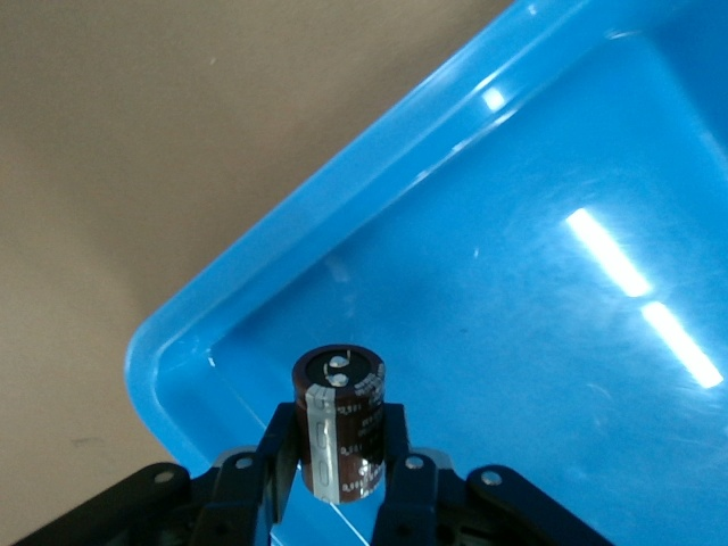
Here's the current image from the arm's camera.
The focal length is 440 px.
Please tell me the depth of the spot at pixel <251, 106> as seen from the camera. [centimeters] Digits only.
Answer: 17.4
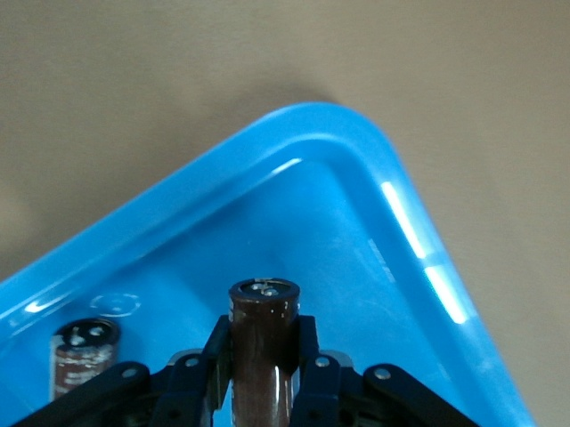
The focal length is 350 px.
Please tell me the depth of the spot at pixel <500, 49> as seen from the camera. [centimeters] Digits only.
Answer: 15.1
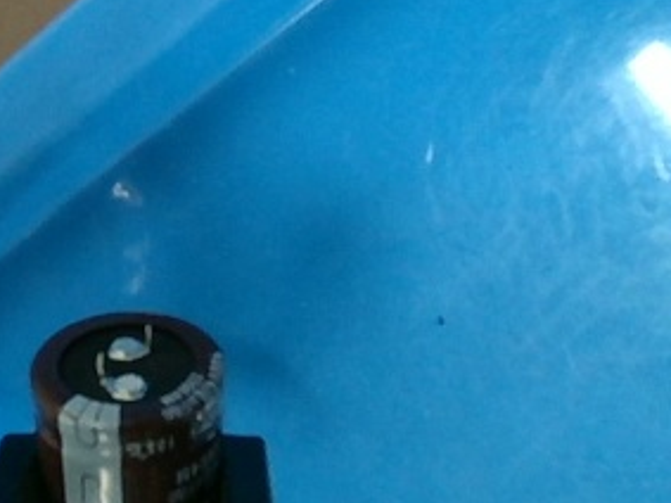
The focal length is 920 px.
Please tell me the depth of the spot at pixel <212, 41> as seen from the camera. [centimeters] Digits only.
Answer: 14.1
